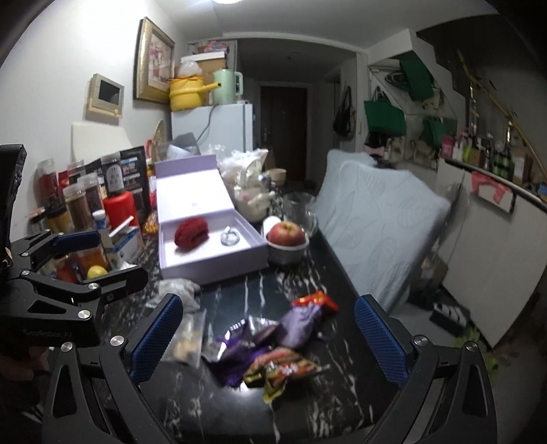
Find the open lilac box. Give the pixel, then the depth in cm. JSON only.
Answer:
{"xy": [219, 266], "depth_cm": 40.2}

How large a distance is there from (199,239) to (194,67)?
3.486 ft

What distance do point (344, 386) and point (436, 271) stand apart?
1526mm

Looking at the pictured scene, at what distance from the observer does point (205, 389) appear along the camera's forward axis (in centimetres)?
20.8

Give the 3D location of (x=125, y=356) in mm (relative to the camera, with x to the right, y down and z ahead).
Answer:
(-56, 48, 58)

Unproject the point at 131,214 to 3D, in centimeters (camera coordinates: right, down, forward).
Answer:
(-37.7, -5.0, 48.7)

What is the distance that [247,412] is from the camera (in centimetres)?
18.4

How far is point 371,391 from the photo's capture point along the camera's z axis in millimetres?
196

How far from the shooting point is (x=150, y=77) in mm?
755

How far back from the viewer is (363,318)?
98 mm

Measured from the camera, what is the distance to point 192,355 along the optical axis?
9.09 inches

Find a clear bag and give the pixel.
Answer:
[186, 336]

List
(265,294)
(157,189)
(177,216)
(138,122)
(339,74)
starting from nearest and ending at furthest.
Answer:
1. (265,294)
2. (177,216)
3. (157,189)
4. (138,122)
5. (339,74)

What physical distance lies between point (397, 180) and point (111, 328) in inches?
30.10

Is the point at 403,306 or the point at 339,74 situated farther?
the point at 339,74

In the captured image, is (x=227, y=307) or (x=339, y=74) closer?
(x=227, y=307)

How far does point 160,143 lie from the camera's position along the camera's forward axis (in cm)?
83.8

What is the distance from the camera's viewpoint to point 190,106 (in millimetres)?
1033

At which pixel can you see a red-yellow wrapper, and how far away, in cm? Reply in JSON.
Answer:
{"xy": [284, 371], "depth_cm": 19.3}

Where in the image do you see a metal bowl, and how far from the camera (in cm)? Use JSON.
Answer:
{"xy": [286, 255], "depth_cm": 42.8}

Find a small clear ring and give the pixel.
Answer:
[230, 236]

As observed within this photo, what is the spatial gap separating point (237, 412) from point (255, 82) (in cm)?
428.9
